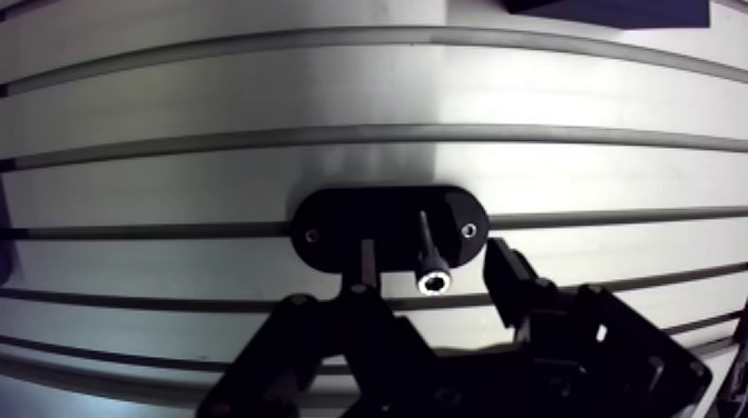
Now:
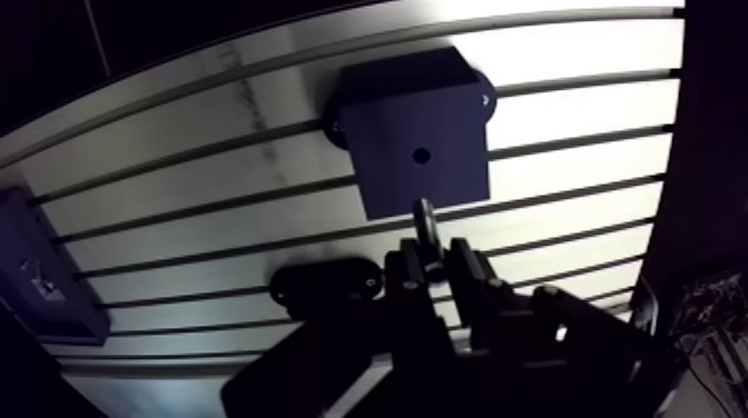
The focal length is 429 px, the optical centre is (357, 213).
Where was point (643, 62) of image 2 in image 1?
out of view
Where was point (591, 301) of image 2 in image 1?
[695, 331]
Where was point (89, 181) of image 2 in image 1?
out of view
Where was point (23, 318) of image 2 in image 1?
out of view
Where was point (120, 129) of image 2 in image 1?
out of view
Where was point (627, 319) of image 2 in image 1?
[724, 360]
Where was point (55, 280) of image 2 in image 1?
out of view
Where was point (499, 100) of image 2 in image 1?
out of view
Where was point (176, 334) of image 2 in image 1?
[104, 308]
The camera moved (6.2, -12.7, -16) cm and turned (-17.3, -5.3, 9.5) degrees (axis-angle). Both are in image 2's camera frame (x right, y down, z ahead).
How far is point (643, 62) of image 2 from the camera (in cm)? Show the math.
Match in image 1: out of view, so can't triangulate
Depth ≈ 25.1 cm
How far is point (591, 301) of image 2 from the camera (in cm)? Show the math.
Match in image 1: (695, 331)
Lens distortion: too large to triangulate
Depth ≈ 41.2 cm
